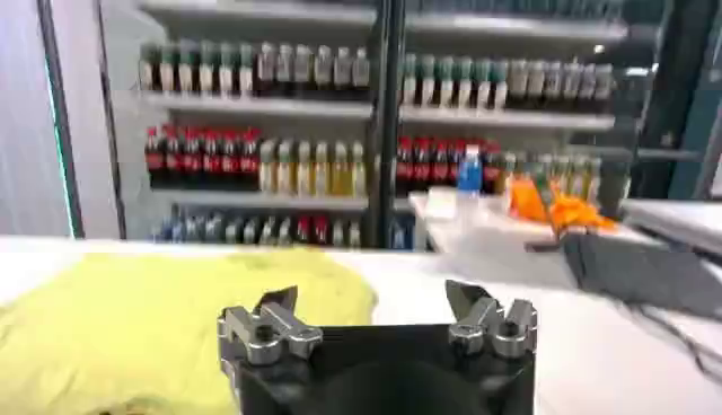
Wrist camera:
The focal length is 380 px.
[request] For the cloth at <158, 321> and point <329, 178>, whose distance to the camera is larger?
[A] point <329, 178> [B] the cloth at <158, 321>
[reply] [A] point <329, 178>
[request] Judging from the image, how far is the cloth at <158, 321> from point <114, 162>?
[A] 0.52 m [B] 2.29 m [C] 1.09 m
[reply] [C] 1.09 m
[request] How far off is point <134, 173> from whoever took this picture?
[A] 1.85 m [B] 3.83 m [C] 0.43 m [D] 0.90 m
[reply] [A] 1.85 m
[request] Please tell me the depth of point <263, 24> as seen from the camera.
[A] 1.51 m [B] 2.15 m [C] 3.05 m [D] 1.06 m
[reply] [A] 1.51 m
